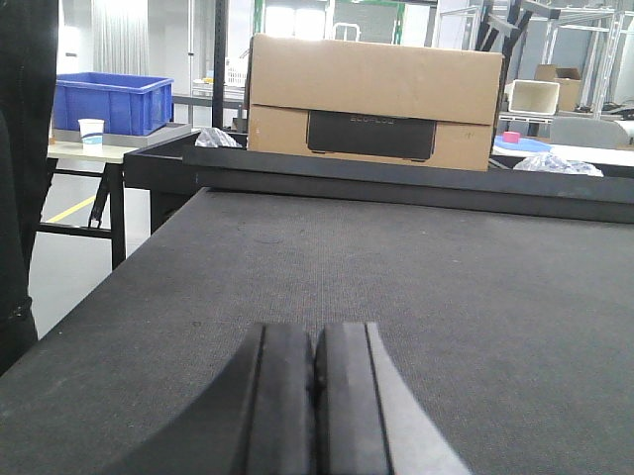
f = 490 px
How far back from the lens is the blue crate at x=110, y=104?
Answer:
124.9cm.
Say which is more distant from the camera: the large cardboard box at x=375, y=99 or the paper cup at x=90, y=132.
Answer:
The paper cup.
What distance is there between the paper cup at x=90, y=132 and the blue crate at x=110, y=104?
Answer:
8.8cm.
